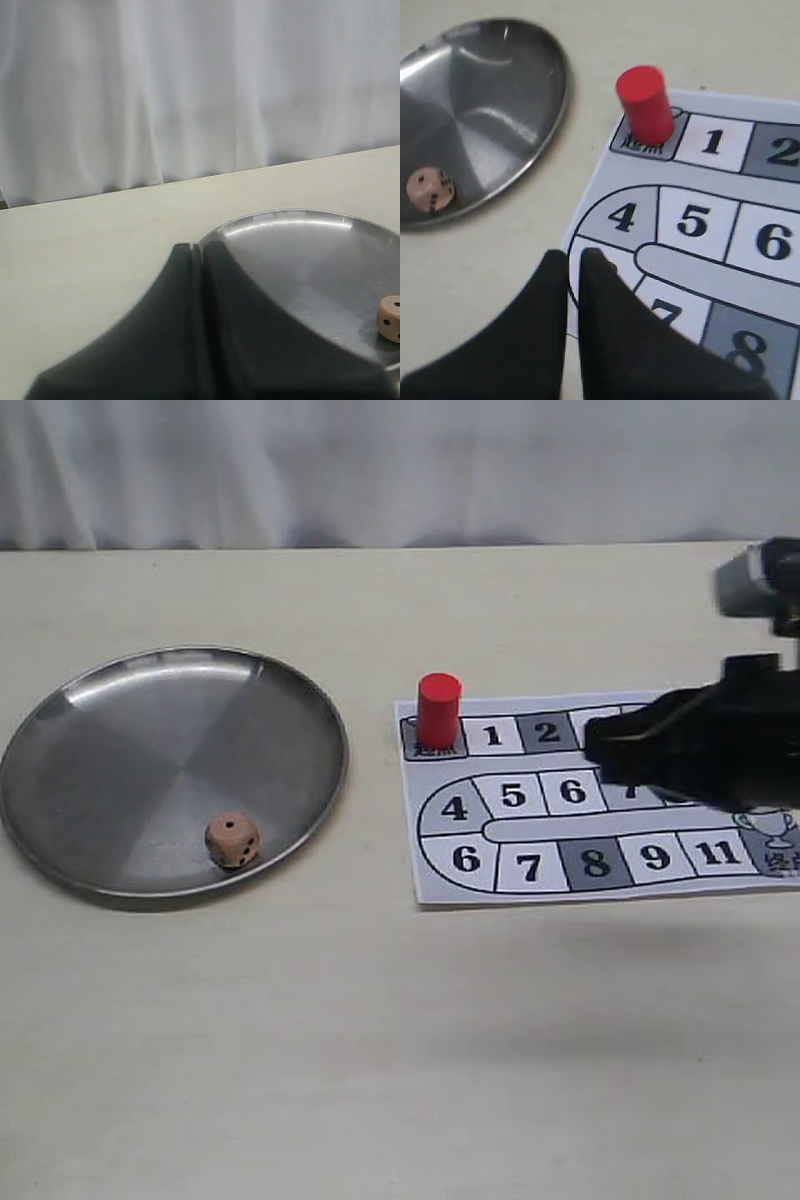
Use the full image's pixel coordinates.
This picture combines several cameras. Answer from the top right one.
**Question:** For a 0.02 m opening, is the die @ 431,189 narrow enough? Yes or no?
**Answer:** no

